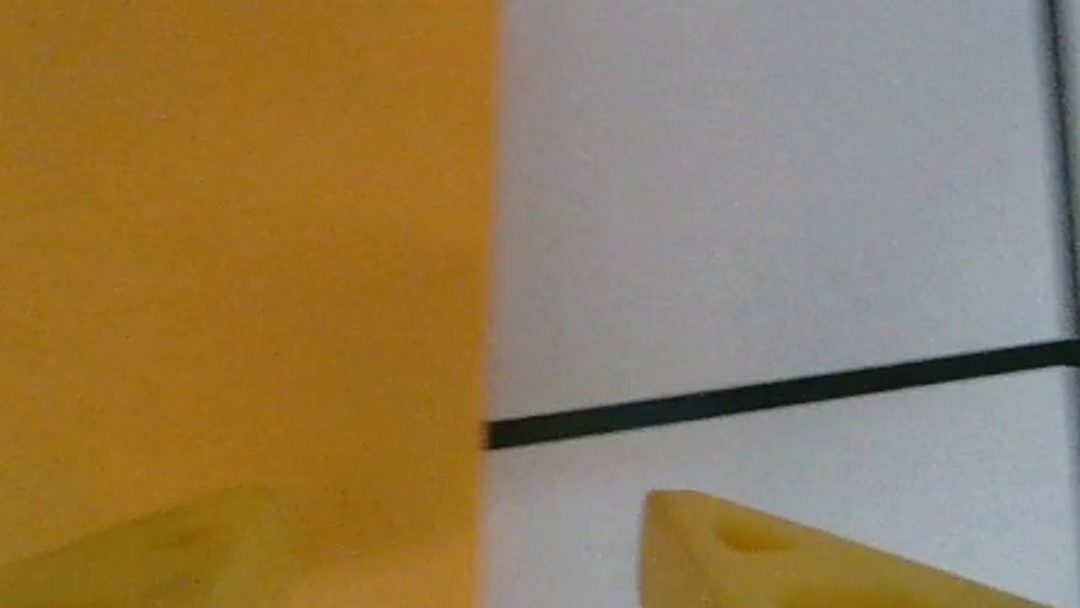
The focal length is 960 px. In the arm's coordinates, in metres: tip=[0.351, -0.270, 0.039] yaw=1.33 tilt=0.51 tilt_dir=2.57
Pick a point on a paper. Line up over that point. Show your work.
Paper: pixel (90, 85)
Spot straight below the gripper: (415, 454)
Error right in the image ≈ -0.042 m
Error up in the image ≈ 0.047 m
Image right, in the arm's axes = (cos(yaw), sin(yaw)) = (cos(1.33), sin(1.33)) = (0.238, 0.971)
Image up, in the arm's axes = (-sin(yaw), cos(yaw)) = (-0.971, 0.238)
Move = error right × image right + error up × image up = -0.042 × (0.238, 0.971) + 0.047 × (-0.971, 0.238) = (-0.056, -0.030) m
Goal = tip + move = (0.351, -0.270) + (-0.056, -0.030) = (0.295, -0.300) m
Length of the move = √((-0.056)² + (-0.030)²) = 0.064 m
Lined up to begin with (within 0.02 m)? 0.064 ≥ 0.02, so no
